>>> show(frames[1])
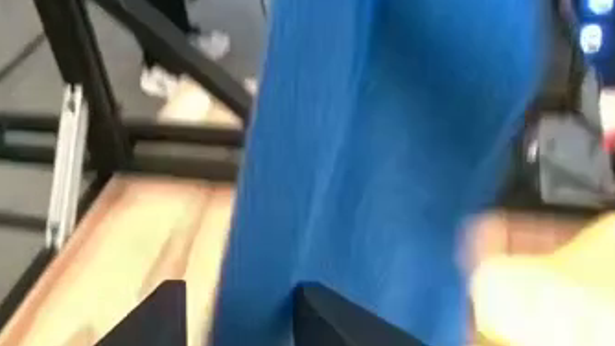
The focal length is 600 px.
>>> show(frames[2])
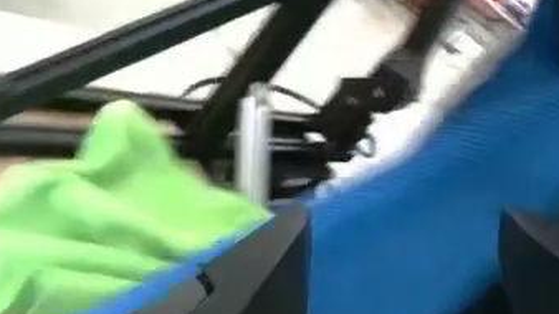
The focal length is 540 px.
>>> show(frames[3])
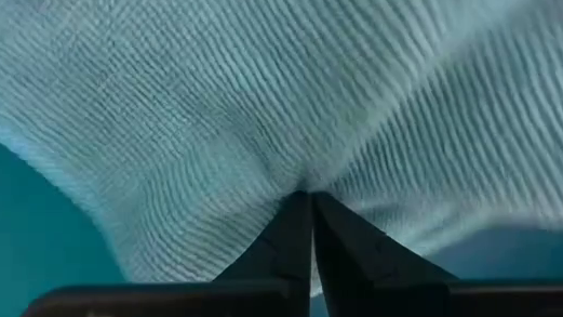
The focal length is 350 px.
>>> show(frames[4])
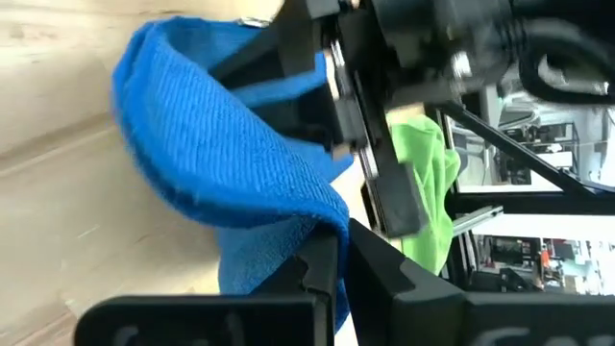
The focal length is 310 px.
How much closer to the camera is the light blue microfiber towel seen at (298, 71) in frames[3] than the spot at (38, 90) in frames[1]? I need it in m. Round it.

2.44 meters

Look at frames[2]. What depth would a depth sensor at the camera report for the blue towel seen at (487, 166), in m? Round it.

about 0.15 meters

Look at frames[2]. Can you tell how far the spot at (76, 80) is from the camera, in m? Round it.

about 0.38 meters

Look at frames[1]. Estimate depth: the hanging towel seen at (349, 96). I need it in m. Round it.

about 0.10 meters

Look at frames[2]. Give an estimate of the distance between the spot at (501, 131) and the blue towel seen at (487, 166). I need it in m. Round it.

about 0.01 meters

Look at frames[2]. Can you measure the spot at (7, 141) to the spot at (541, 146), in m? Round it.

about 0.37 meters

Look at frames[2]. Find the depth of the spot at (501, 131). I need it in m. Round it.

about 0.15 meters

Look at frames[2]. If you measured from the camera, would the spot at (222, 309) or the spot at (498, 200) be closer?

the spot at (222, 309)

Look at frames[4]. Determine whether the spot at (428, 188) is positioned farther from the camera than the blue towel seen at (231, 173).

yep

